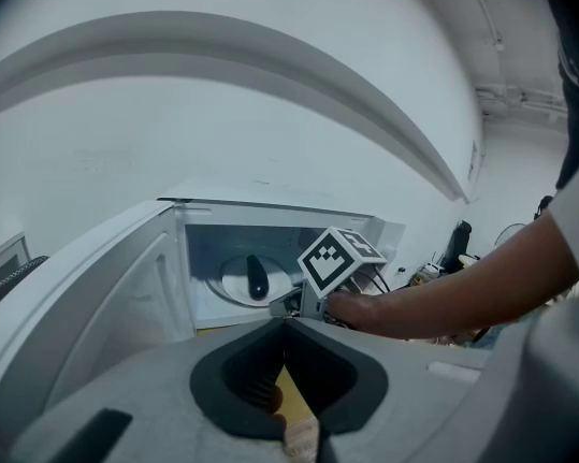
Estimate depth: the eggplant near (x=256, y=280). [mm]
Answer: Roughly 330 mm.
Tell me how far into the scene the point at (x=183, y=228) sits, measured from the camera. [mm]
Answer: 174 mm, roughly.
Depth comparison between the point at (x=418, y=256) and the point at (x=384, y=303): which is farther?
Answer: That's the point at (x=418, y=256).
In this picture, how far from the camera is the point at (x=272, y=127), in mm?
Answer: Maybe 579 mm.
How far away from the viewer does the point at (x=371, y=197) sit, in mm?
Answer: I'd estimate 985 mm.
